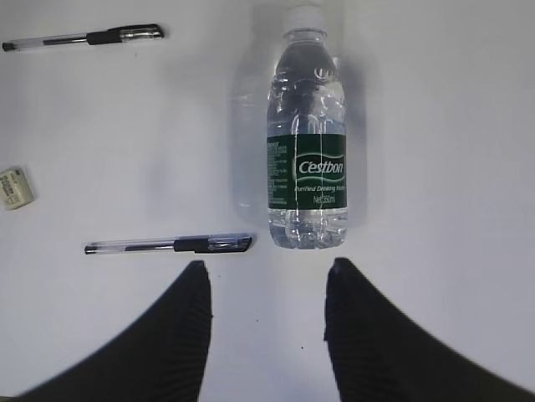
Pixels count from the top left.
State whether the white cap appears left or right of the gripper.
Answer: right
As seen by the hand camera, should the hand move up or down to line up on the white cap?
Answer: up
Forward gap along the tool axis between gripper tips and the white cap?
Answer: 8.7 inches
